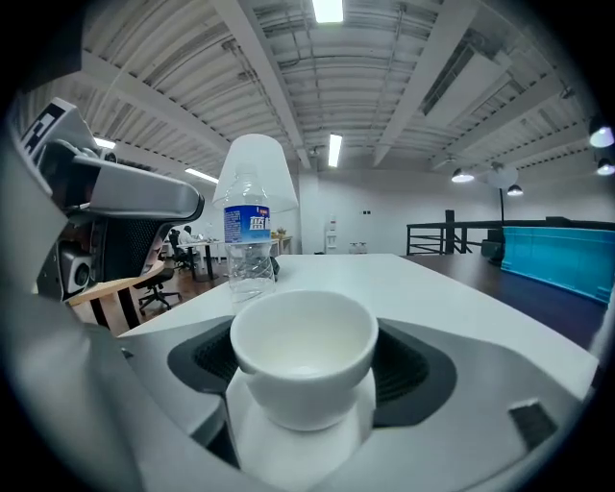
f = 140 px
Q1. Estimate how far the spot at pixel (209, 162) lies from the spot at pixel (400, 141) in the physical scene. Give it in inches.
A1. 188.0 inches.

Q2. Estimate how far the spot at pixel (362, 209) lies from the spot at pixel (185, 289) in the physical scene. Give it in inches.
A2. 165.2 inches.

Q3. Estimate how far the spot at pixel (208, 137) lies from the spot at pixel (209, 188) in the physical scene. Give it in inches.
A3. 103.9 inches.

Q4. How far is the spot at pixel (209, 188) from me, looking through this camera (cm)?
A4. 409.2 centimetres.

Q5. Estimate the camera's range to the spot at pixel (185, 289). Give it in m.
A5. 1.905 metres.

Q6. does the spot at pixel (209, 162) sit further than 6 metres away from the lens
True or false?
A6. False.

